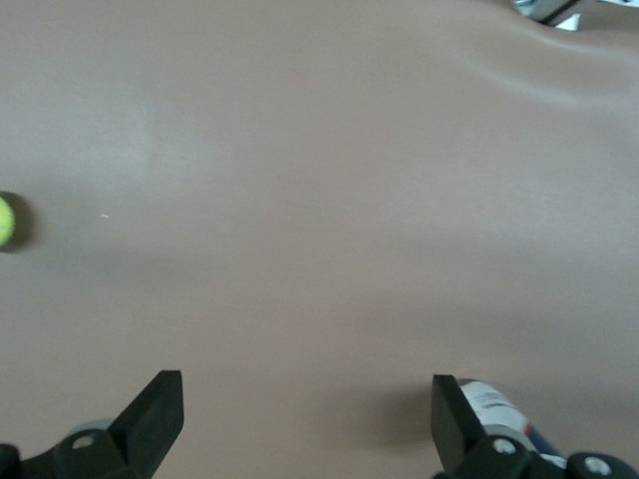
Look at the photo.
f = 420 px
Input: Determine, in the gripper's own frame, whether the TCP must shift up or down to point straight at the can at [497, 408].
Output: down
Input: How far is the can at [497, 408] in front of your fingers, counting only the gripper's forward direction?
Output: roughly 283 millimeters
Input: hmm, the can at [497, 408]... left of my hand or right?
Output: right
